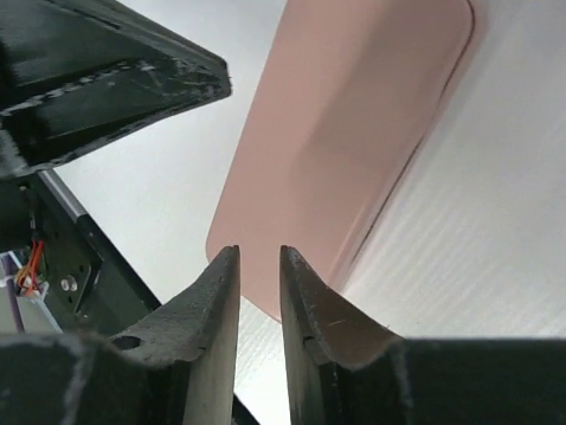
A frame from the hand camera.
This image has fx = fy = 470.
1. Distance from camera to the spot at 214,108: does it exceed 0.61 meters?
nope
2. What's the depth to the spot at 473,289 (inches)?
7.9 inches
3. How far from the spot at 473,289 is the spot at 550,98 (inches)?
3.2 inches
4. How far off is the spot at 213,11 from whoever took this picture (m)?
0.252 meters
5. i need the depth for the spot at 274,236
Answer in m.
0.219 meters
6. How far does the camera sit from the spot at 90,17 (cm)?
14.5 centimeters
